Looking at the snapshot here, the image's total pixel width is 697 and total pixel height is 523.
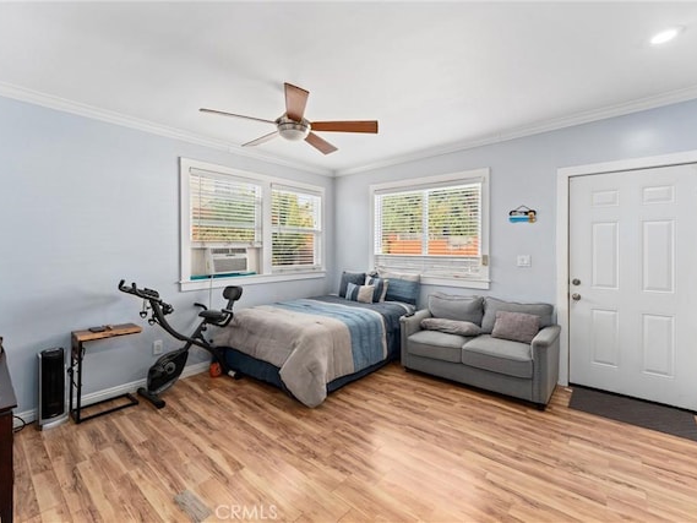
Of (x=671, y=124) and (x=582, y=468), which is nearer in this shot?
(x=582, y=468)

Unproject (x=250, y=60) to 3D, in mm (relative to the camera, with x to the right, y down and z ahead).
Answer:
(-656, -1347, 2274)

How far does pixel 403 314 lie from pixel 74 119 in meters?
3.75

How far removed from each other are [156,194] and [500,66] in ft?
10.7

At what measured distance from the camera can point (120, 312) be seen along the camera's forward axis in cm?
321

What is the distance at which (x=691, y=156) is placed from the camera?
2683 mm

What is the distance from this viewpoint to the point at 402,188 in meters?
4.60

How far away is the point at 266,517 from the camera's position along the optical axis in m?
1.76

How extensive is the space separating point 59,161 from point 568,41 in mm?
3895

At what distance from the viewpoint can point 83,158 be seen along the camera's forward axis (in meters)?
3.00

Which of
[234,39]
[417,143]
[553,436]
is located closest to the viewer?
[234,39]

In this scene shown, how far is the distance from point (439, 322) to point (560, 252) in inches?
54.8

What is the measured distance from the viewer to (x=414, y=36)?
6.56 ft

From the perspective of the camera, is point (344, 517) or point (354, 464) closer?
point (344, 517)

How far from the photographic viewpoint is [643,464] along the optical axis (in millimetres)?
2108

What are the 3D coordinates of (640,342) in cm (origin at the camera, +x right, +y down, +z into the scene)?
(261, 72, 296)

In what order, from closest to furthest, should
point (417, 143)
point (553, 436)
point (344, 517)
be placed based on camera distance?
1. point (344, 517)
2. point (553, 436)
3. point (417, 143)

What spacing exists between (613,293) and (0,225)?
5.14 meters

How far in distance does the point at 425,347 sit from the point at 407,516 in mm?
1860

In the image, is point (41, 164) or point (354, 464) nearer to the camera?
point (354, 464)

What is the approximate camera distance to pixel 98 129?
307cm

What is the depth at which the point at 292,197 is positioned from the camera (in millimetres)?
4846

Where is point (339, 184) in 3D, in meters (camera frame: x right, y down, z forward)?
(-0.13, -1.23, 5.39)
